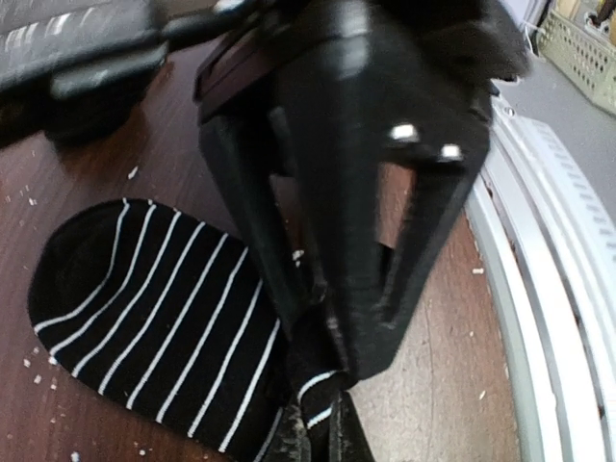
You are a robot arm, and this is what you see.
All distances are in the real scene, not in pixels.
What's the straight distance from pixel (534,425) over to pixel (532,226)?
approximately 11cm
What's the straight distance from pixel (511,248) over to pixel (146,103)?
approximately 25cm
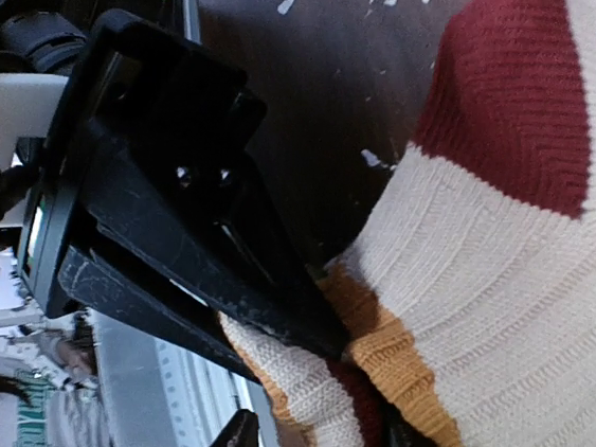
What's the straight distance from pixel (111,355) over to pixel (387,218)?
approximately 48cm
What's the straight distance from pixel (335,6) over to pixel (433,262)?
approximately 11cm
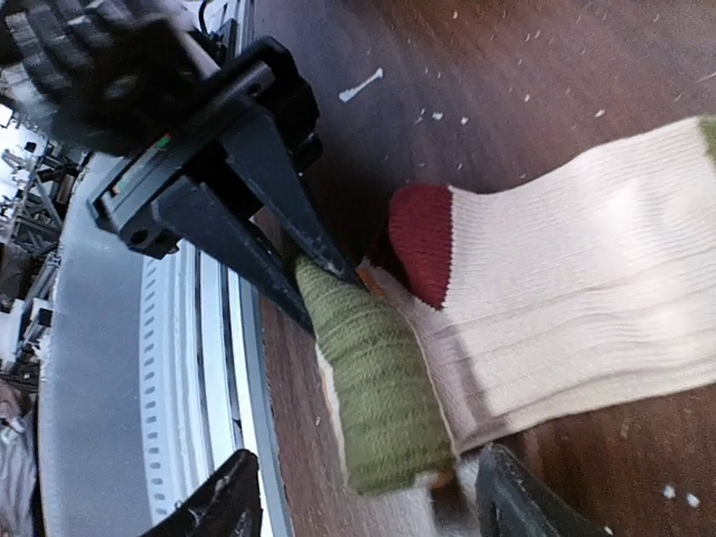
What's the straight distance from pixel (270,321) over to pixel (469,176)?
approximately 12cm
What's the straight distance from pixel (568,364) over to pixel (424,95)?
approximately 15cm
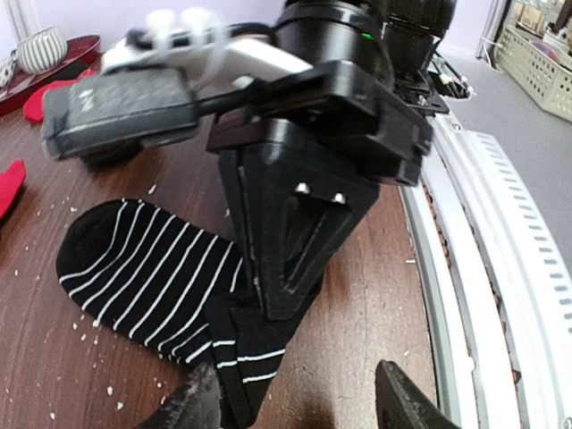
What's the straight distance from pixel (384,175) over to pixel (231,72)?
approximately 7cm
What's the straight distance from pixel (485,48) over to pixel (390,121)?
approximately 59cm
